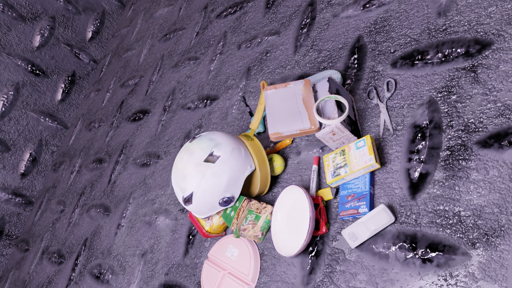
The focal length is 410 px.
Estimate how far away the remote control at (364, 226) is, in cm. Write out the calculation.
Edges: (345, 240), (390, 210)
Actual span parallel to the image plane ≈ 12.5 cm
Span in the image = √((390 - 345)² + (240 - 210)²) = 54 px
Distance from the camera = focal length · actual span / span in the image = 410 · 12.5 / 54 = 94.9 cm
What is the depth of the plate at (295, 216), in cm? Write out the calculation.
Edges: (296, 185), (290, 257)
Actual span parallel to the image plane ≈ 19.0 cm
Span in the image = √((296 - 290)² + (257 - 185)²) = 72 px
Distance from the camera = focal length · actual span / span in the image = 410 · 19.0 / 72 = 108.2 cm
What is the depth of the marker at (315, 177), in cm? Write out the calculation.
Edges: (316, 156), (312, 197)
Actual span parallel to the image plane ≈ 11.3 cm
Span in the image = √((316 - 312)² + (197 - 156)²) = 41 px
Distance from the camera = focal length · actual span / span in the image = 410 · 11.3 / 41 = 113.0 cm
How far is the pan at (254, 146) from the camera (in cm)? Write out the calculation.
Edges: (261, 81), (264, 194)
Actual span parallel to the image plane ≈ 33.0 cm
Span in the image = √((264 - 261)² + (194 - 81)²) = 113 px
Distance from the camera = focal length · actual span / span in the image = 410 · 33.0 / 113 = 119.7 cm
